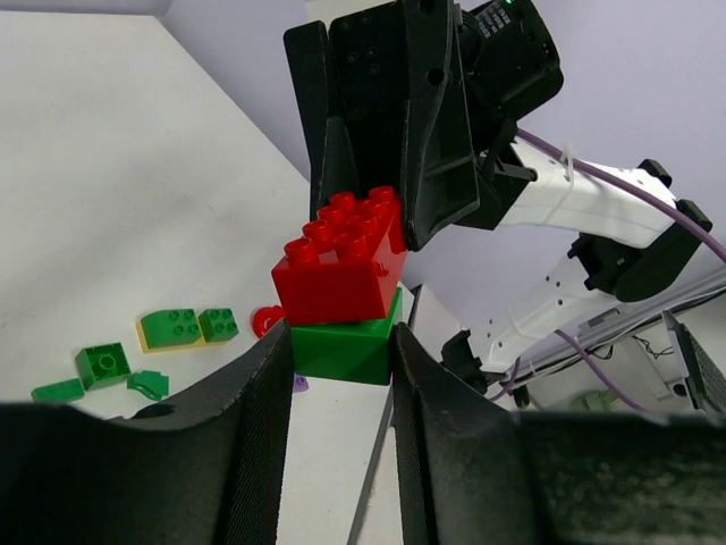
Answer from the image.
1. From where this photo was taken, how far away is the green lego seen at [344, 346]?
5.2 in
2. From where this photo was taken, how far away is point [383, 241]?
5.3 in
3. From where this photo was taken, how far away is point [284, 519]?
17.2 in
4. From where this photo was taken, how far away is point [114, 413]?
14.8 in
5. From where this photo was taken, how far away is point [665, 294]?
31.8 in
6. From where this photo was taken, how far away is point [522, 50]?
10.4 in
